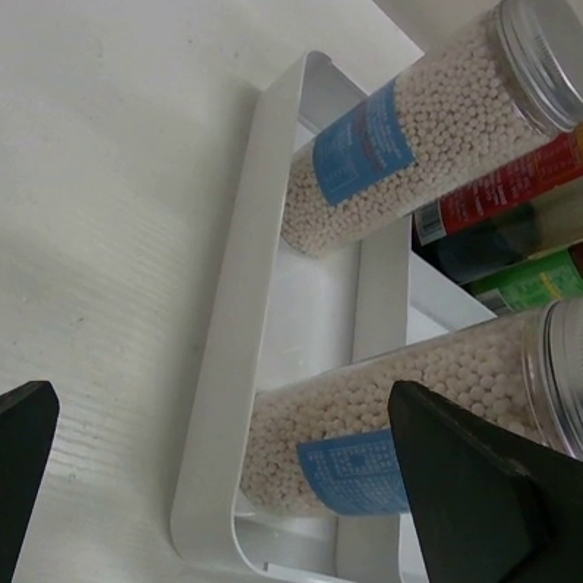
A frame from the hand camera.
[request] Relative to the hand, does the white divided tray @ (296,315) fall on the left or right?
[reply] right
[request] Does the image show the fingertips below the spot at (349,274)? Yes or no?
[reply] yes
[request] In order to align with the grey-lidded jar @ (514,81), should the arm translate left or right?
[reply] right
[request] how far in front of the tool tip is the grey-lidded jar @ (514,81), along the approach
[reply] 12.2 centimeters
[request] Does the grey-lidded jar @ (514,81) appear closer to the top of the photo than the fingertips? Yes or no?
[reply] yes
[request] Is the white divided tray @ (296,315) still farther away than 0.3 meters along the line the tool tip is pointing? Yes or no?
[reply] no
